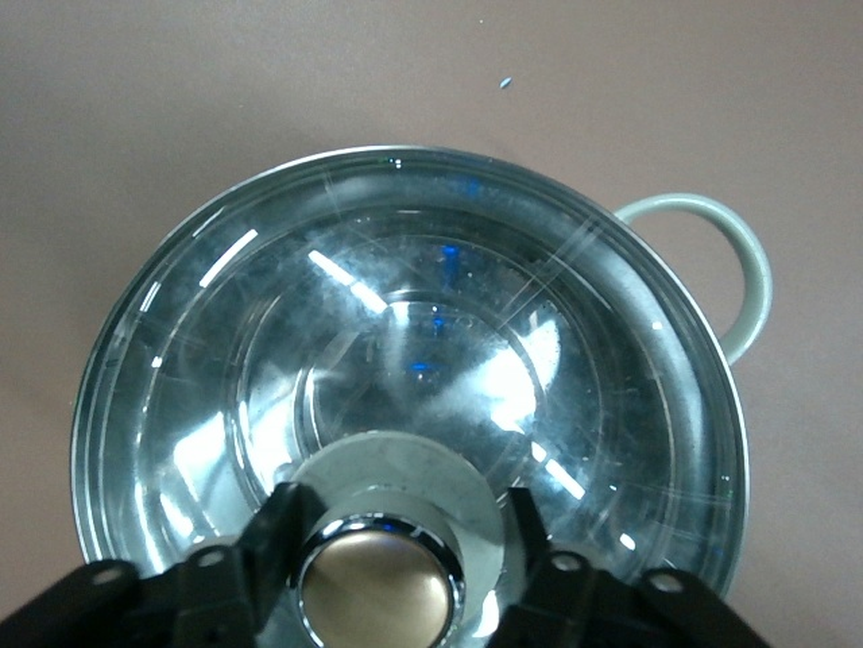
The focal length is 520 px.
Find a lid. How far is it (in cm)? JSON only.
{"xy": [403, 351], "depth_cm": 27.8}
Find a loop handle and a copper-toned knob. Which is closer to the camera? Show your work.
Loop handle: pixel (728, 263), depth ~ 30.0 cm
Copper-toned knob: pixel (376, 591), depth ~ 13.1 cm
Compare the depths: 13.1 < 30.0
Closer to the camera: copper-toned knob
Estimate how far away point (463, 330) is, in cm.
27.5
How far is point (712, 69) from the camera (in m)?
0.29
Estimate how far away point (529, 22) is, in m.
0.29
